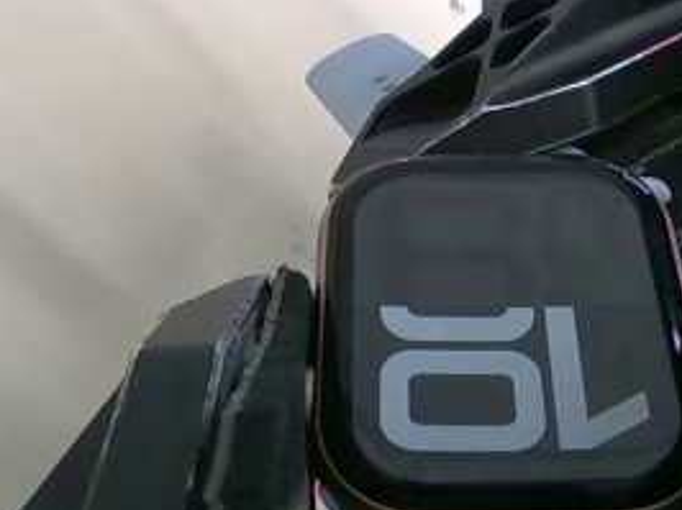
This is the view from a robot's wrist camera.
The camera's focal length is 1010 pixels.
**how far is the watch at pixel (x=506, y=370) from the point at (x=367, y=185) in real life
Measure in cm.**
approximately 2.5 centimetres

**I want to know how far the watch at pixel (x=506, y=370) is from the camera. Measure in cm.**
approximately 8.6 centimetres

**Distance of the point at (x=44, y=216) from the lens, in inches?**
approximately 8.9 inches

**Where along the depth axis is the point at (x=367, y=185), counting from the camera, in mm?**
approximately 100 millimetres

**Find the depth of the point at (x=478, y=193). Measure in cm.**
approximately 9.8 centimetres

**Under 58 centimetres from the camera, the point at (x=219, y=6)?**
yes

